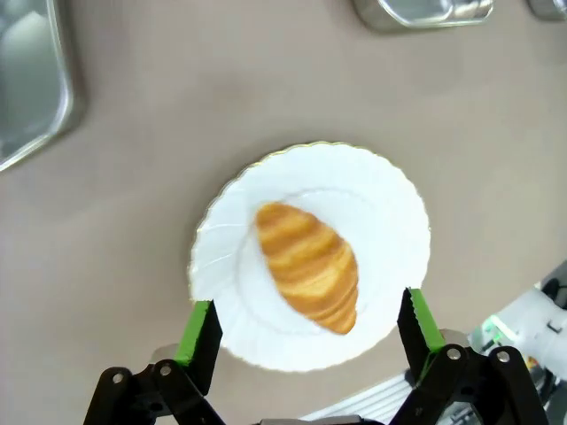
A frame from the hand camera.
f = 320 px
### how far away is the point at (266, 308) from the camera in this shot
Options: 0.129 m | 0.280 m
0.280 m

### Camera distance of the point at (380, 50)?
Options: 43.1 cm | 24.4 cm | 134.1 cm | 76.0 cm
24.4 cm

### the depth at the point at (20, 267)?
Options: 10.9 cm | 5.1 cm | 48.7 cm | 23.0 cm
23.0 cm

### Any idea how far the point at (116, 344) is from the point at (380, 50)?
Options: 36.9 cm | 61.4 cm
36.9 cm

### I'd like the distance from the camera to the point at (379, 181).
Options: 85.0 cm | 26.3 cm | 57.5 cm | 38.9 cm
26.3 cm

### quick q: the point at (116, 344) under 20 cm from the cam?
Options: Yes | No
No

